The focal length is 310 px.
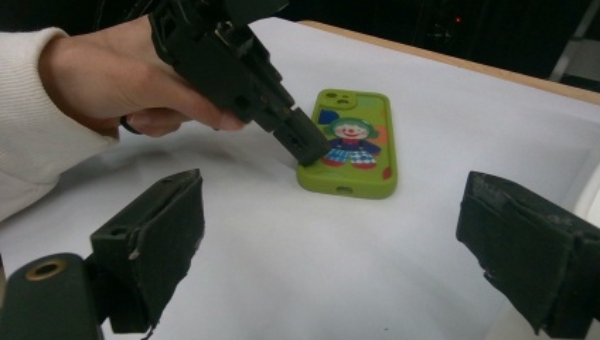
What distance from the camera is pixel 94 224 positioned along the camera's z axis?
210mm

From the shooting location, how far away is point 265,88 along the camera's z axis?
7.75 inches

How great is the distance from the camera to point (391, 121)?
0.285 m

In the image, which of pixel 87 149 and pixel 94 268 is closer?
pixel 94 268

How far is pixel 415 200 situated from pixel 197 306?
15.9cm

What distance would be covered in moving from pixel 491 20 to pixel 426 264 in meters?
1.774

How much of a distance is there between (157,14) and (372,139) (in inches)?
7.13

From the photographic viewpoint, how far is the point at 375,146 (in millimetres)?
256

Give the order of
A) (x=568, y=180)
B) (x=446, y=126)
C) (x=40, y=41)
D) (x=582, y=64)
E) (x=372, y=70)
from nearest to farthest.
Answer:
(x=40, y=41), (x=568, y=180), (x=446, y=126), (x=372, y=70), (x=582, y=64)

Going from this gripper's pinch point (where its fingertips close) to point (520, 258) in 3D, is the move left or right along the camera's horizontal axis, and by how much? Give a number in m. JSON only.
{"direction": "right", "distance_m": 0.041}

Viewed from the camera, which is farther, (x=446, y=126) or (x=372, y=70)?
(x=372, y=70)

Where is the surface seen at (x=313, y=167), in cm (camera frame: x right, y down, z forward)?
(1.1, -0.1, 23.5)

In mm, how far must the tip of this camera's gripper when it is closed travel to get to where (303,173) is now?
118

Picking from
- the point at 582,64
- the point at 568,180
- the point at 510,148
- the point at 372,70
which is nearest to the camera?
the point at 568,180

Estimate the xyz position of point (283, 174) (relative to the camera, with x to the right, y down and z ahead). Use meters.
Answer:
(-0.013, 0.005, 0.247)

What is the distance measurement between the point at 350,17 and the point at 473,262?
157.7cm

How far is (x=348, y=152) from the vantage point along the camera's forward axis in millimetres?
251

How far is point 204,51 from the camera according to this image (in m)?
0.167

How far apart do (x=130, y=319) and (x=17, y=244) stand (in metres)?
0.197

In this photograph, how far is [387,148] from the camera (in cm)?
25.5

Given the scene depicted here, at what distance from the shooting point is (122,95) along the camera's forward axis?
0.189m

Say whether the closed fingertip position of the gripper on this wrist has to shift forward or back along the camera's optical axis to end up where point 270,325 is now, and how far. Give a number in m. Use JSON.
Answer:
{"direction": "forward", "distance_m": 0.043}

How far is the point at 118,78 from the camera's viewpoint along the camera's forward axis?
184mm

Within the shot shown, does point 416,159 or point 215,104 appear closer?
point 215,104

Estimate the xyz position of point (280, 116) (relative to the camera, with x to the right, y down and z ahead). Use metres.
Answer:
(-0.012, -0.035, 0.205)

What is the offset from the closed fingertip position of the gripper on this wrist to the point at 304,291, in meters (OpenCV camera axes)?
(-0.006, 0.061, 0.058)

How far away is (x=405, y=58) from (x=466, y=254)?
1.117 ft
